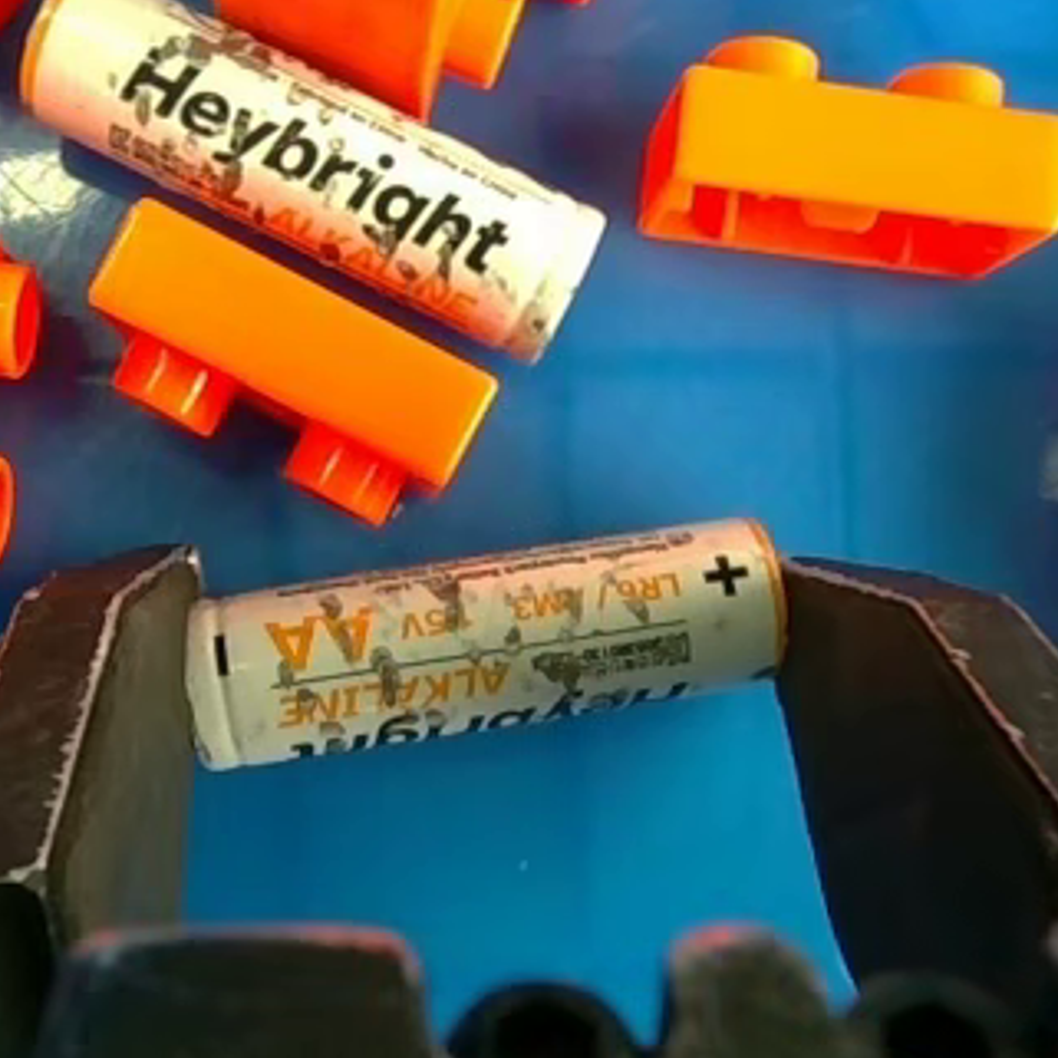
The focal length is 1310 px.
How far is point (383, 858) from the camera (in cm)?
10.5
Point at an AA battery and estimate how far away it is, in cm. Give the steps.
Location: (489, 644)
Edges: (474, 559), (500, 725)
Apparent size = √((500 − 474)² + (725 − 559)²) = 168 px
Real size ≈ 1.4 cm
Depth = focal length × real size / apparent size = 1310 × 1.4 / 168 = 10.9 cm
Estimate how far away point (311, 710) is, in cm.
10.8
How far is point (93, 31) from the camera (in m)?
0.10
